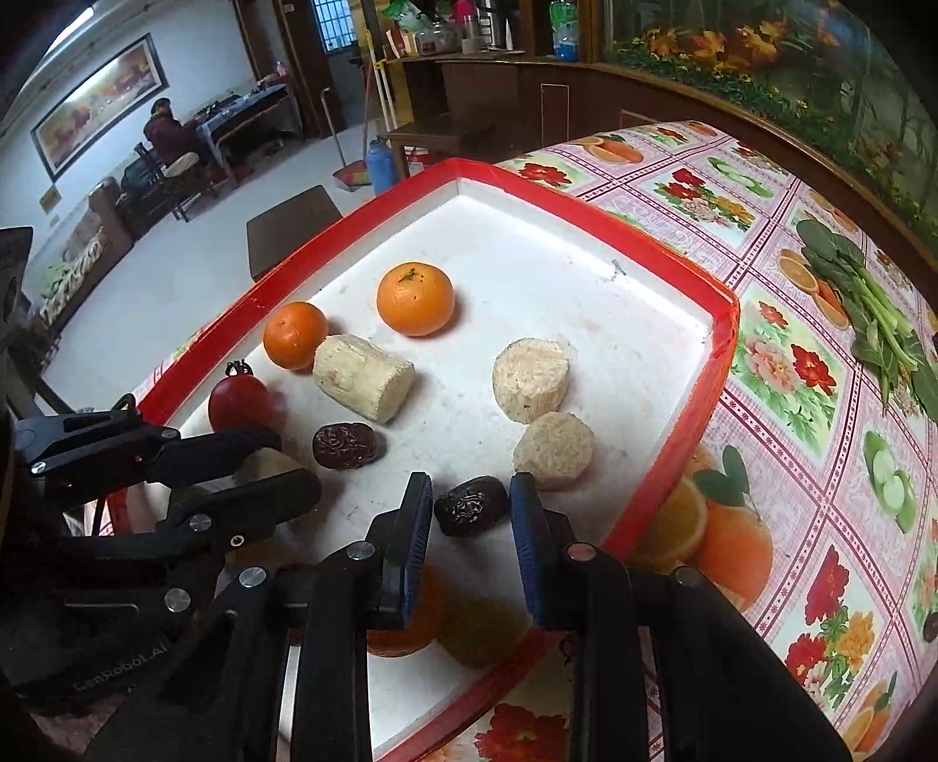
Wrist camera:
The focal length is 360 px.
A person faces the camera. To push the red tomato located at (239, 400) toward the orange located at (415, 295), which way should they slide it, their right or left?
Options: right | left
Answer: left
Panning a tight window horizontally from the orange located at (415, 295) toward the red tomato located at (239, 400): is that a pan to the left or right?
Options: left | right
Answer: left
